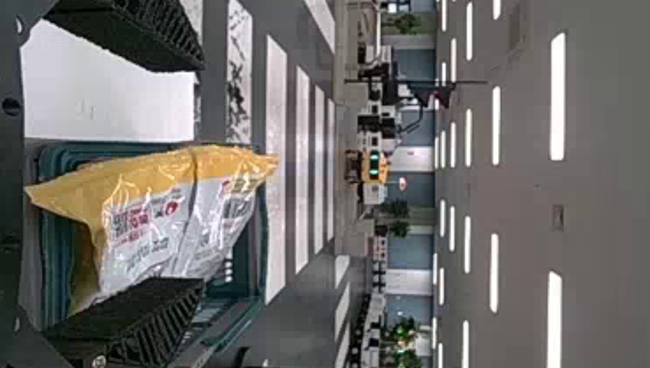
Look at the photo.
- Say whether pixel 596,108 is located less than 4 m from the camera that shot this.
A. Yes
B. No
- A.
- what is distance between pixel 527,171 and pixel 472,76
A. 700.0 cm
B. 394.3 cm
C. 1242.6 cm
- B.
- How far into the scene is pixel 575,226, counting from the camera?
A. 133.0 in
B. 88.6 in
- A.
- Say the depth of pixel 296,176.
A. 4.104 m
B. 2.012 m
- A.
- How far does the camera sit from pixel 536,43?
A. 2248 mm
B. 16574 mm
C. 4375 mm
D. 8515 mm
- C.
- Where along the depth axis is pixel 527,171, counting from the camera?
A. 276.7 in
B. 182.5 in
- B.
